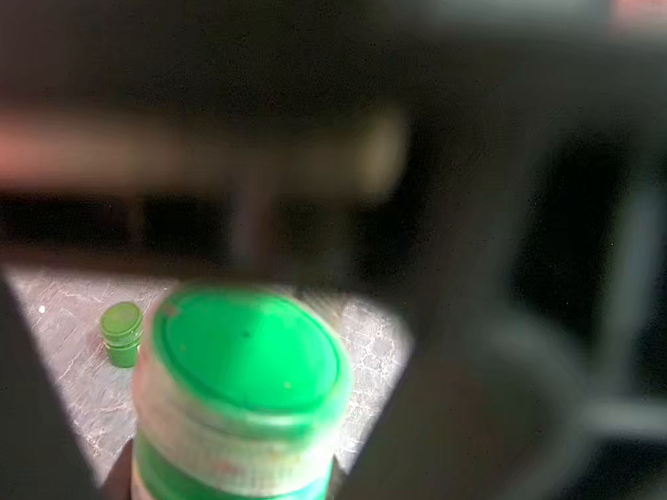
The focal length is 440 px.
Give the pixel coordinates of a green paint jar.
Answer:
(229, 469)

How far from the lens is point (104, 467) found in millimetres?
280

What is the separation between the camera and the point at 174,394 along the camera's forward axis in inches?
2.21

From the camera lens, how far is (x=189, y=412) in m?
0.055

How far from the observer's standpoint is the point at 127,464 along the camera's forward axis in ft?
0.262

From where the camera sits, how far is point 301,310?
7.8 centimetres

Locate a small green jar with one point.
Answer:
[121,333]

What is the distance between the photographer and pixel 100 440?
293mm
